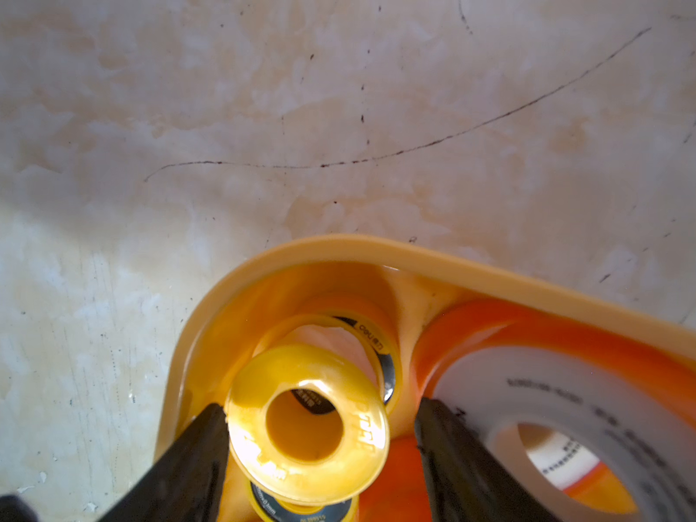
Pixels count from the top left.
Q1. Camera distance of pixel (8,149)?
A1. 0.132 m

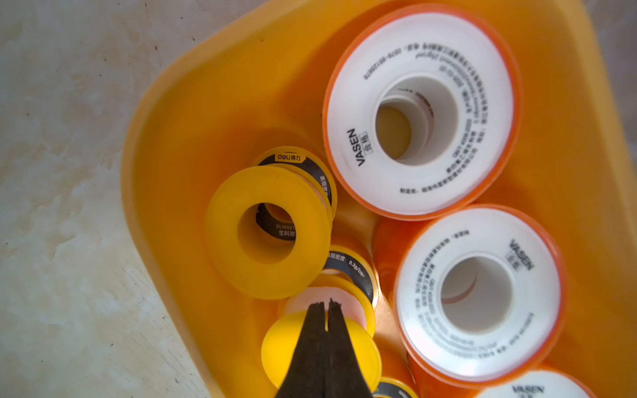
Q2. Camera distance of the yellow roll at (224,234)?
A2. 0.098 m

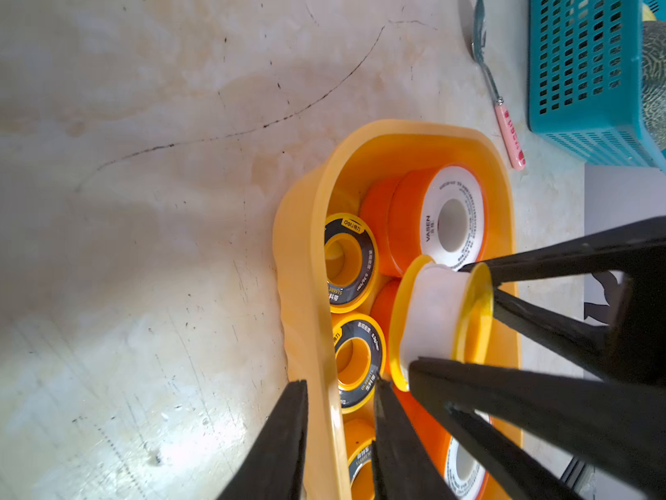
Q3. Camera distance of pixel (80,177)?
A3. 0.108 m

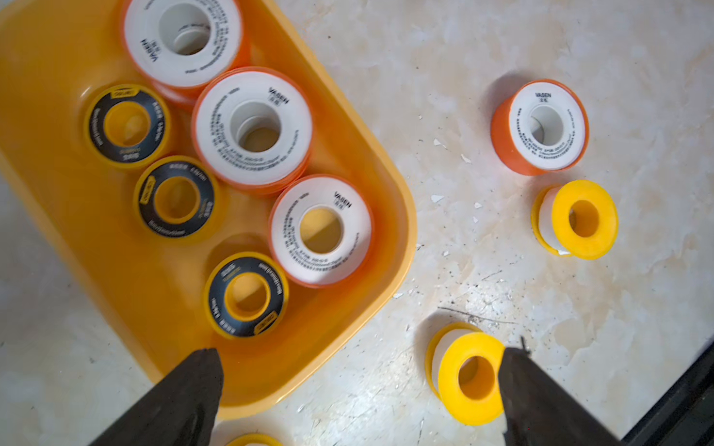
Q4. Camera distance of pixel (542,317)?
A4. 0.272 m

